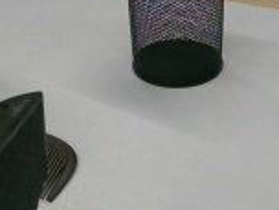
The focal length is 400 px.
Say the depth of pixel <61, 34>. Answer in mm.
447
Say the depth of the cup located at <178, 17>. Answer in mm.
302
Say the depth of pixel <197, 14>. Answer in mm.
301
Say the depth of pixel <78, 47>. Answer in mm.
418
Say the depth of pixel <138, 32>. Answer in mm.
329
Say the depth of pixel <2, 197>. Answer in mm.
71
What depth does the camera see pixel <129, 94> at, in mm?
336
